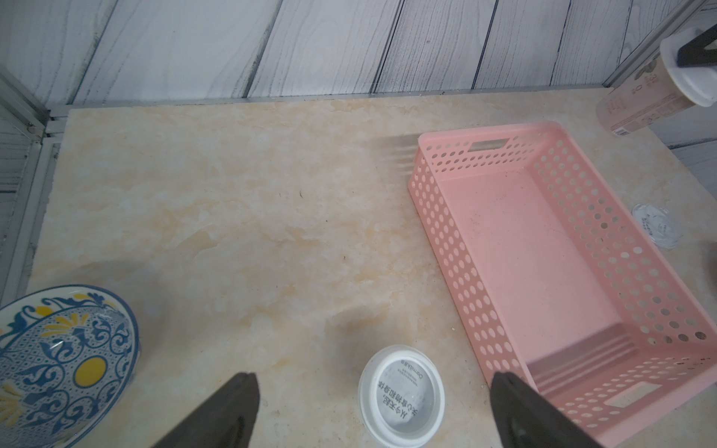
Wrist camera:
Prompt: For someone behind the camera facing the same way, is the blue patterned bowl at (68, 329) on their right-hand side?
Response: No

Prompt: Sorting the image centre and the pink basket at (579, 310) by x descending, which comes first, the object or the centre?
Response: The object

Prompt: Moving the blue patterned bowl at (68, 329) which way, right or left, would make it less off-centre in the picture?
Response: Right

